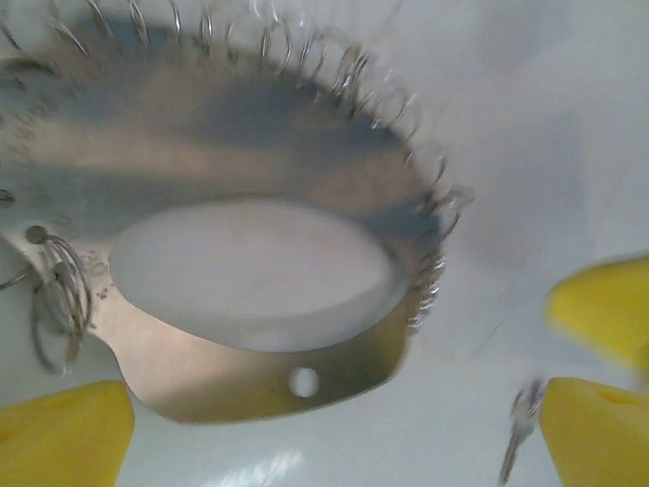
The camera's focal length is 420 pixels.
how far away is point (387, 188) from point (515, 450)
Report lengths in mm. Roughly 178 millimeters.
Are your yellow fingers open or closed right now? Open, spread apart
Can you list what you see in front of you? I see a metal plate with wire loops, a small thin metal piece, a pale surface and my yellow fingertips.
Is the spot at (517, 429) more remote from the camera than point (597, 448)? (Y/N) Y.
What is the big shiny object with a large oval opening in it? It's a flat metal plate with a curved edge lined with wire rings or loops.
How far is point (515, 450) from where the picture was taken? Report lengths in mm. Roughly 239 millimeters.
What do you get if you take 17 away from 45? 28
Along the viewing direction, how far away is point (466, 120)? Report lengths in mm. Roughly 233 millimeters.
